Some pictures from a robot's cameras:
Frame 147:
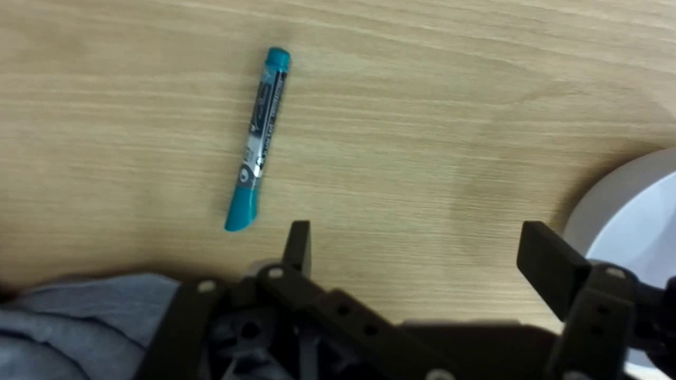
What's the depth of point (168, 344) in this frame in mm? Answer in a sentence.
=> Looking through the camera, point (168, 344) is about 85 mm away.
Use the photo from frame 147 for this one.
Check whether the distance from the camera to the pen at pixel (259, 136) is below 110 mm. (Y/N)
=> N
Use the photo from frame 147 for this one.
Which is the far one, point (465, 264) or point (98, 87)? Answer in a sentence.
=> Ranking point (465, 264) and point (98, 87) by depth, the farther comes out as point (465, 264).
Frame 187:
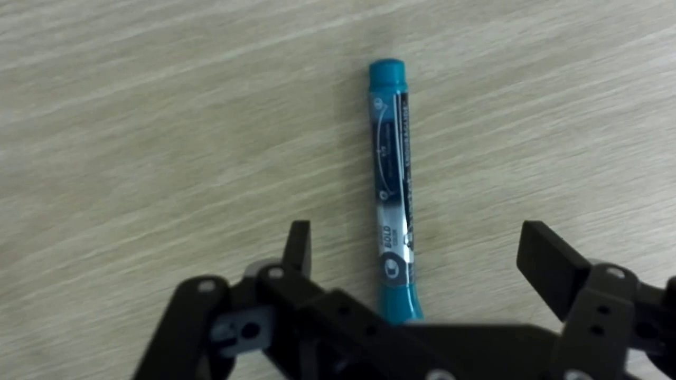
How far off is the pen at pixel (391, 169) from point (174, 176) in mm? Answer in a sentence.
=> A straight line from point (174, 176) to the pen at pixel (391, 169) would be 93 mm long.
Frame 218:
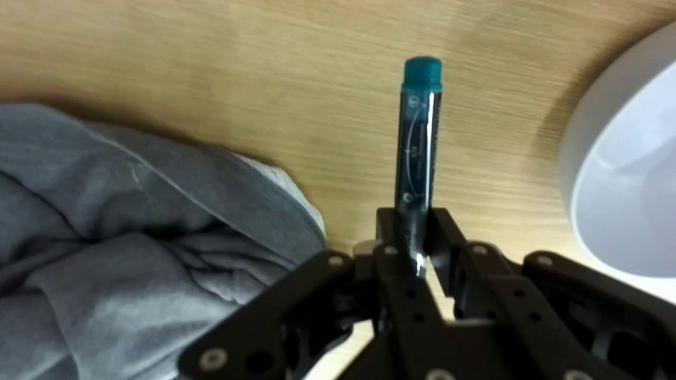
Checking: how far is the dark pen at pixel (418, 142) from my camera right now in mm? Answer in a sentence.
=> Seen from the camera, the dark pen at pixel (418, 142) lies at a depth of 149 mm.
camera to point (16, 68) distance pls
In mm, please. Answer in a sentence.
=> The distance from the camera to point (16, 68) is 229 mm.
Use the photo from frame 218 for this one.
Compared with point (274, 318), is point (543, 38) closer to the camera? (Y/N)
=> N
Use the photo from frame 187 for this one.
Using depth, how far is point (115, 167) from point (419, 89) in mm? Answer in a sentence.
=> The actual distance between point (115, 167) and point (419, 89) is close to 132 mm.
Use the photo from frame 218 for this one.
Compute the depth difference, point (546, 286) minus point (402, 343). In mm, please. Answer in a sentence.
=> The depth of point (546, 286) minus the depth of point (402, 343) comes out to 37 mm.
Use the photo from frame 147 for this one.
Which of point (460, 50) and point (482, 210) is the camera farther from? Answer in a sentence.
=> Of point (460, 50) and point (482, 210), the one with the larger depth is point (482, 210).
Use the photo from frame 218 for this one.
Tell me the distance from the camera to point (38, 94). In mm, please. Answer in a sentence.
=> Point (38, 94) appears at a camera distance of 239 mm.
